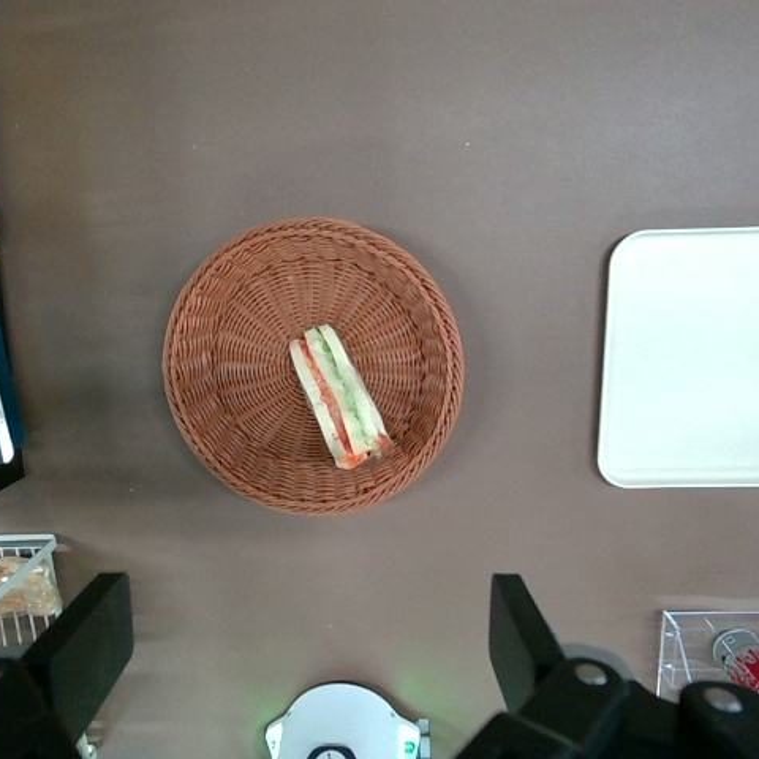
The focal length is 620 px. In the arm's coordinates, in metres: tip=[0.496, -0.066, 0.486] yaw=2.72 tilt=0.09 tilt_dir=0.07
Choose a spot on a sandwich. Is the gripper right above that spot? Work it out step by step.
Sandwich: at (348, 418)
Going straight down, the gripper lands at: (383, 343)
Error right in the picture ~ -0.027 m
Error up in the picture ~ -0.056 m
Picture right, in the arm's axes = (cos(yaw), sin(yaw)) = (cos(2.72), sin(2.72)) = (-0.912, 0.409)
Picture up, in the arm's axes = (-sin(yaw), cos(yaw)) = (-0.409, -0.912)
Move = error right * picture right + error up * picture up = -0.027 * (-0.912, 0.409) + (-0.056) * (-0.409, -0.912) = (0.048, 0.040) m
Goal = tip + move = (0.496, -0.066) + (0.048, 0.040) = (0.544, -0.026) m
Distance to move = sqrt(0.048**2 + 0.040**2) = 0.062 m
Lined up (within 0.02 m)? 0.062 >= 0.02, so no
